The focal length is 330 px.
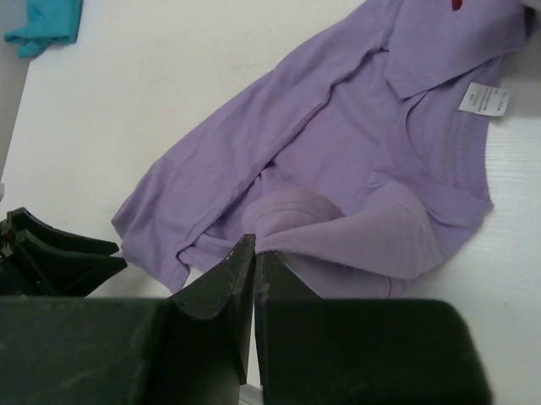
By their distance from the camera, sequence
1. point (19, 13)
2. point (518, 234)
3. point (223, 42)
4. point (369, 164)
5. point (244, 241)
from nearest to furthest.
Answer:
1. point (244, 241)
2. point (518, 234)
3. point (369, 164)
4. point (223, 42)
5. point (19, 13)

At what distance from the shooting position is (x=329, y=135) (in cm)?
37.0

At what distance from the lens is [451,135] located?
1.025 ft

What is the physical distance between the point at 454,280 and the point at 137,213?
1.348 feet

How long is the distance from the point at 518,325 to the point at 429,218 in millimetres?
110

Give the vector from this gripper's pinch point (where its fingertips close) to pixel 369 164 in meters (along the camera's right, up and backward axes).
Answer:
(0.109, 0.061, -0.194)

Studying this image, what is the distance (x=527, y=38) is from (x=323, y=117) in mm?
195

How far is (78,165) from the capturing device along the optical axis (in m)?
0.576

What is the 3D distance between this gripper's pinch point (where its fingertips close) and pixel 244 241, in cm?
1.9

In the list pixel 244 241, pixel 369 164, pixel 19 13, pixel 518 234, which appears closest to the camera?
pixel 244 241

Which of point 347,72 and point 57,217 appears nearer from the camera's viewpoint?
point 347,72

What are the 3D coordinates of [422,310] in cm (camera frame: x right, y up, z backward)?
(1.6, -1.1, -3.4)

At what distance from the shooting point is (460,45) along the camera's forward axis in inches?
12.50

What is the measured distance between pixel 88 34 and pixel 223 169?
442 millimetres

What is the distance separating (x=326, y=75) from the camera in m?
0.381

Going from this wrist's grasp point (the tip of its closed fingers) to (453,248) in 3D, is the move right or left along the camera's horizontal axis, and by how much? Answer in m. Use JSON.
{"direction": "right", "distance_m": 0.170}

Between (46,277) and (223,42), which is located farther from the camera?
(223,42)

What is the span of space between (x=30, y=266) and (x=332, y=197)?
0.326 m

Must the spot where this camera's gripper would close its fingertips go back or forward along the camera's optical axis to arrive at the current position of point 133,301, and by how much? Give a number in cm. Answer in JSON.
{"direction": "back", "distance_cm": 11.5}

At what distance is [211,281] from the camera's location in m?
0.090

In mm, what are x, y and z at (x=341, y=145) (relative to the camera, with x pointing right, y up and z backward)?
(78, 68, -361)

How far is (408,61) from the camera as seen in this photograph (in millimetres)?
339

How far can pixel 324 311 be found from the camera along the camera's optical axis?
0.110ft

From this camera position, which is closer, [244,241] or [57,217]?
[244,241]

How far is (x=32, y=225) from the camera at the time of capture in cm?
37.8

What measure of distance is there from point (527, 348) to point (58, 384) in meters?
0.341

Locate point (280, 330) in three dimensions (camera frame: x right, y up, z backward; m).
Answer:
(0.001, -0.012, -0.032)
